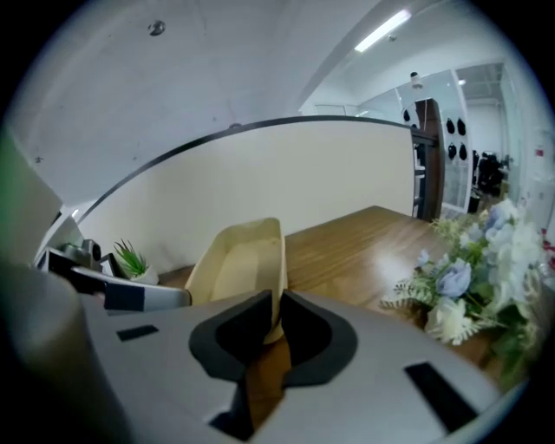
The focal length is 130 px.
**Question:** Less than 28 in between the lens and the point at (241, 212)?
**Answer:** yes

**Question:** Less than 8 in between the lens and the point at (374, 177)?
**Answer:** no

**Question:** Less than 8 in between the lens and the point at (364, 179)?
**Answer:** no

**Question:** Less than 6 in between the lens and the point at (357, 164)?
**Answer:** no

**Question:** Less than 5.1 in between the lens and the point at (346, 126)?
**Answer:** no

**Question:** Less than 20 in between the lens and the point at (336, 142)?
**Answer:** yes

